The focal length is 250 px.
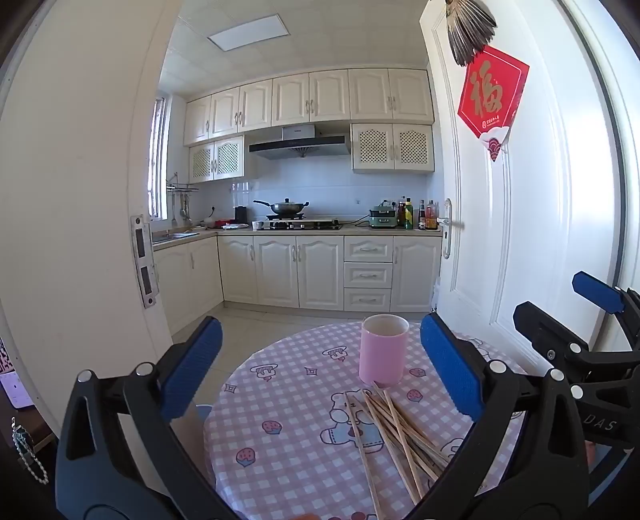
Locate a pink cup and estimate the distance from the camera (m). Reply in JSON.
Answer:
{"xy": [383, 349], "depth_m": 0.352}

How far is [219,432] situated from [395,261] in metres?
1.860

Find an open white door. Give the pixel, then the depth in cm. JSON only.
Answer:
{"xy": [520, 200], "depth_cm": 48.1}

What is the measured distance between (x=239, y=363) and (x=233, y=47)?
2.392m

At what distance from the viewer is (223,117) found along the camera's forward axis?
7.138 feet

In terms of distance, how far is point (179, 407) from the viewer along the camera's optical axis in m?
0.066

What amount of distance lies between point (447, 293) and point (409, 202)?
126.2 centimetres

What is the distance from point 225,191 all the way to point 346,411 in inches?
111.15

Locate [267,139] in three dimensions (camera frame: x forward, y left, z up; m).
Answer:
(2.372, 0.566, 1.124)

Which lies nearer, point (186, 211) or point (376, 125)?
point (376, 125)

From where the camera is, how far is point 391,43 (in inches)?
56.84

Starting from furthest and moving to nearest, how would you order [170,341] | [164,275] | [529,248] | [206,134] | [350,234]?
[206,134], [350,234], [164,275], [529,248], [170,341]

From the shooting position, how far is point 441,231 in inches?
72.98

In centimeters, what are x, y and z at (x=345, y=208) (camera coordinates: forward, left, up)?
(249.2, -23.8, 39.1)

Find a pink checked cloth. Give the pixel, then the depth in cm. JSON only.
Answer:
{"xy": [280, 400], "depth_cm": 33.9}

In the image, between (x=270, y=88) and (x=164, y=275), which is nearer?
(x=164, y=275)

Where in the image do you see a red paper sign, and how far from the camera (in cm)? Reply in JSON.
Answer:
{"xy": [492, 96], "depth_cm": 49.4}

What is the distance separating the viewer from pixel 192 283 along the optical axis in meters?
1.848

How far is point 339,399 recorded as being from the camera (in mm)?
342

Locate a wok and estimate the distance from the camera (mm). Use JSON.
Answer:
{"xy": [286, 208], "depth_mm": 2289}

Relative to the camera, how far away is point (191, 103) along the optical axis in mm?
2212

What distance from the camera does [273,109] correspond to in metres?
2.071
